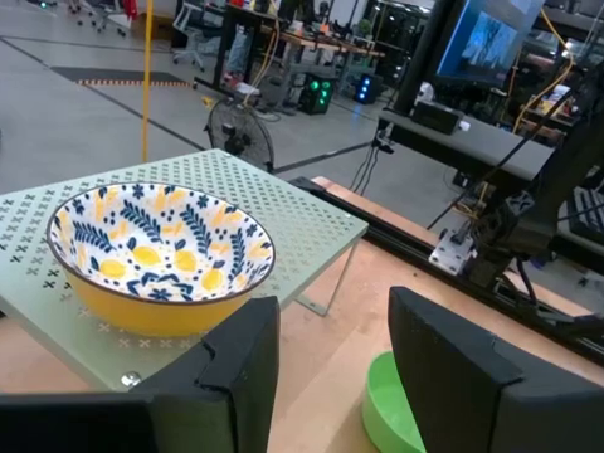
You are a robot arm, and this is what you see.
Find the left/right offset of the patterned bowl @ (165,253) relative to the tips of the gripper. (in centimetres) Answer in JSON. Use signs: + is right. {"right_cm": -9.7}
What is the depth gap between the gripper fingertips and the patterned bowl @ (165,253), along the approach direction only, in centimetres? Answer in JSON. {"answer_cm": 15.7}
